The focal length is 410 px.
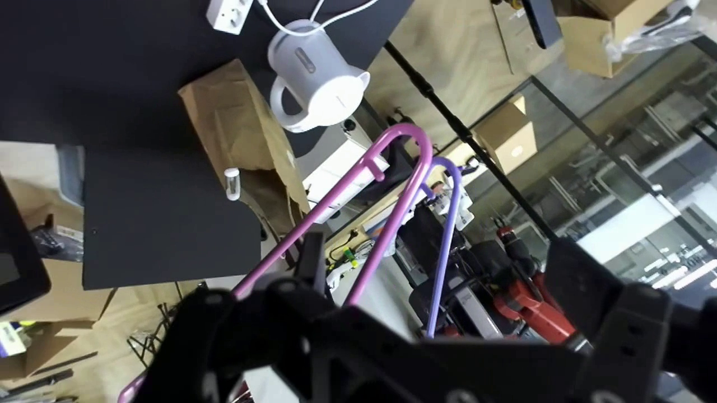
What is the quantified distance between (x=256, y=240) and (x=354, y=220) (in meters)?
0.907

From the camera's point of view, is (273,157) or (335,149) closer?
(273,157)

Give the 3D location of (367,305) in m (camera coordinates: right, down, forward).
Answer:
(0.041, 0.571, 2.299)

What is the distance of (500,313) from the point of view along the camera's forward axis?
2395 millimetres

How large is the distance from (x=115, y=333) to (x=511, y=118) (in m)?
3.013

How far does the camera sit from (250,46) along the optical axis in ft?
2.686

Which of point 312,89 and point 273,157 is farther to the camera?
point 312,89

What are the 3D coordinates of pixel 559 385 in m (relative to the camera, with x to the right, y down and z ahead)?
(0.041, 0.037, 0.084)

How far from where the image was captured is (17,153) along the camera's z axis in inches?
61.70

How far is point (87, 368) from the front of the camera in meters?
3.172

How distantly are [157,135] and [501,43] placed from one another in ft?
8.204

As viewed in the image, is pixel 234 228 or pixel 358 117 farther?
pixel 358 117

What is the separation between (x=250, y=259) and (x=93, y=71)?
56.3 cm

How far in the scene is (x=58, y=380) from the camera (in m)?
3.053

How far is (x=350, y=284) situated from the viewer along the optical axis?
2.520m

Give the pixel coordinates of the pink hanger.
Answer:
(386, 234)

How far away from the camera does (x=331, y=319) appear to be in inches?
3.68

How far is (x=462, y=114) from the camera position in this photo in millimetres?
3262
